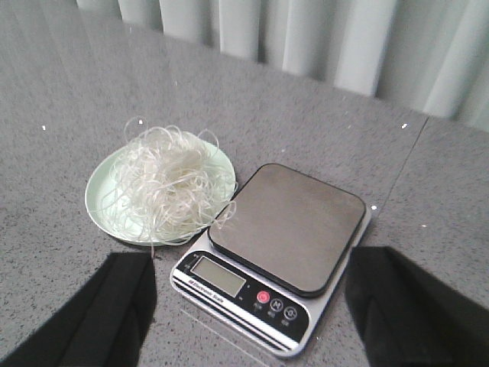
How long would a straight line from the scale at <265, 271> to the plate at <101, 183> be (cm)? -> My estimate is 25.0 centimeters.
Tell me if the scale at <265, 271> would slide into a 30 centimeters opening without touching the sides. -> yes
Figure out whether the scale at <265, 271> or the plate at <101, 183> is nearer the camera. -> It looks like the scale is nearer.
